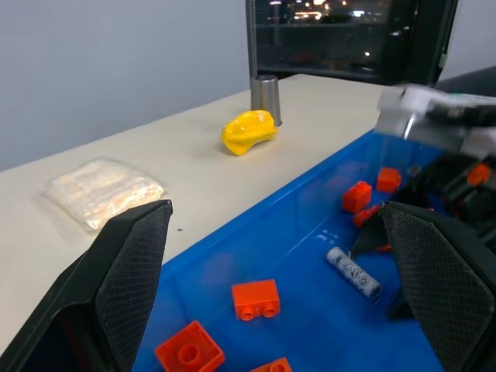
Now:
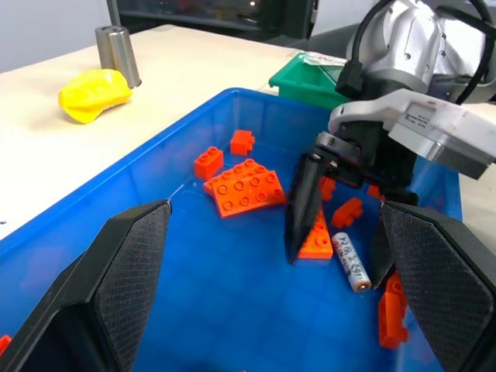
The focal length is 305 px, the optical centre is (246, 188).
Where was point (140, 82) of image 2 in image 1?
[281, 122]
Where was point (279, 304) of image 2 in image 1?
hidden
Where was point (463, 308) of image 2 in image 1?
on the gripper
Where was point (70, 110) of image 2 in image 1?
[229, 143]
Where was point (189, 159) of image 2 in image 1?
[339, 191]
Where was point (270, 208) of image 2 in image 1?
hidden
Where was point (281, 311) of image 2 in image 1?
hidden
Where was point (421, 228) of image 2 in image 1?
on the gripper
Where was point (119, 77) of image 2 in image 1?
[269, 117]
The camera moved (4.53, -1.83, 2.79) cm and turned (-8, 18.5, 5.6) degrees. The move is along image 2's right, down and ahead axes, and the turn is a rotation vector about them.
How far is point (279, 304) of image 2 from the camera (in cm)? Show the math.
Same point in image 1: hidden, so can't triangulate
Depth by eye ~ 20.1 cm
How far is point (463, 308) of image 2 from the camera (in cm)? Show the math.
Same point in image 1: it moves with the camera, so can't triangulate
Depth by eye ~ 6.2 cm
